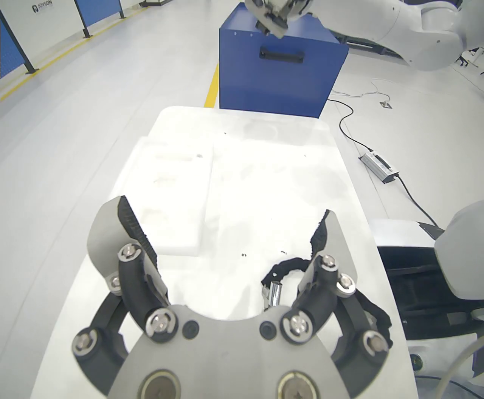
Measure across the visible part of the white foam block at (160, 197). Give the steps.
Real span ~ 19.2 cm
Opposite edges: (119, 191), (206, 204)
Apparent span = sqrt((206 - 119)**2 + (204 - 191)**2) = 88 px
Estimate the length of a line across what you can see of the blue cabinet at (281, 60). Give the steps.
Real span ~ 40.2 cm
Opposite edges: (219, 54), (341, 66)
Apparent span = sqrt((341 - 219)**2 + (66 - 54)**2) = 123 px
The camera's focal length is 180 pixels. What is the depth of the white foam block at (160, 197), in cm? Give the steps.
Distance from the camera = focal length * real span / apparent span = 180 * 19.2 / 88 = 39.3 cm
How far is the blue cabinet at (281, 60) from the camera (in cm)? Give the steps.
Distance from the camera = focal length * real span / apparent span = 180 * 40.2 / 123 = 58.8 cm
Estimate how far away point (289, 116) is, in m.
0.649
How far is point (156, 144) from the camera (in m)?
0.477
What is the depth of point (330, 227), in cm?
10.5
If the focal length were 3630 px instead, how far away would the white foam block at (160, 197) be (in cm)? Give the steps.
Distance from the camera = focal length * real span / apparent span = 3630 * 19.2 / 88 = 792.0 cm
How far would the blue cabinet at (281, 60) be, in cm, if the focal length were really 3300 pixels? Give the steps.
Distance from the camera = focal length * real span / apparent span = 3300 * 40.2 / 123 = 1078.5 cm
